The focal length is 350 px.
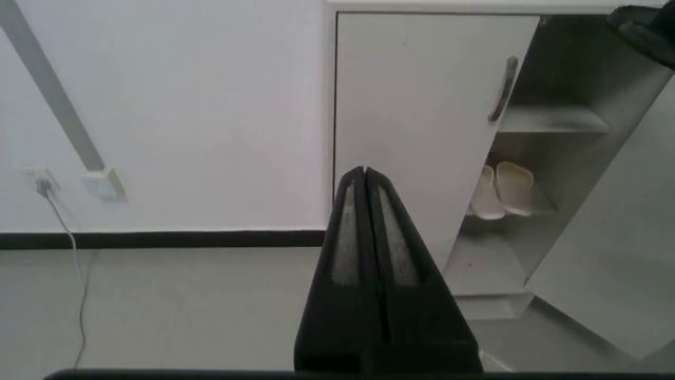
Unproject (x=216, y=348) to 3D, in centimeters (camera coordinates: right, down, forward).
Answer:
(-26.8, 34.5, 77.3)

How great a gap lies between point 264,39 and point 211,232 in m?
0.528

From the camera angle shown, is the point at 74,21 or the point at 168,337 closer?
the point at 74,21

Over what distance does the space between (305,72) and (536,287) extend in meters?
0.641

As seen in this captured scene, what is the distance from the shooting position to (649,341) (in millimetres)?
613

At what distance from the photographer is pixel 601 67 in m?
0.553

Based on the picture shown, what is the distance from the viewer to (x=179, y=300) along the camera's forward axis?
0.855 meters

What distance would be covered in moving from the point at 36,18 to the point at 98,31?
0.093 metres

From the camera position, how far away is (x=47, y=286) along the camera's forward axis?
2.876 feet

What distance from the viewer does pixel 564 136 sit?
64.0 centimetres

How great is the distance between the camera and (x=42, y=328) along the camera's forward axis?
31.76 inches

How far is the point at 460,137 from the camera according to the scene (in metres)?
0.462

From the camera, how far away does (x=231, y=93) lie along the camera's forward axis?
2.191ft

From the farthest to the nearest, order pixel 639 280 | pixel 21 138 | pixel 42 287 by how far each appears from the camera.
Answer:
pixel 42 287 > pixel 21 138 > pixel 639 280

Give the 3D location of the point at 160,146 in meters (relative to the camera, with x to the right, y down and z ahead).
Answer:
(-0.375, -0.102, 0.740)

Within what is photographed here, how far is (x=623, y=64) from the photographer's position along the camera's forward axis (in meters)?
0.511

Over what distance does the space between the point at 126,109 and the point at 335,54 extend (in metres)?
0.515

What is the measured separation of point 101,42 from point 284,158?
1.264 ft

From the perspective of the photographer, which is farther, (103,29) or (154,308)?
(154,308)

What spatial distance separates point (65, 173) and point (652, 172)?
43.38 inches

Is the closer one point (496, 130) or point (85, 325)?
point (496, 130)

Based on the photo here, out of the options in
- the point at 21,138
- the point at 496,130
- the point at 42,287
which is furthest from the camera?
the point at 42,287

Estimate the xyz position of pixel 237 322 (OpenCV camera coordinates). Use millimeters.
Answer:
(-233, 302, 818)
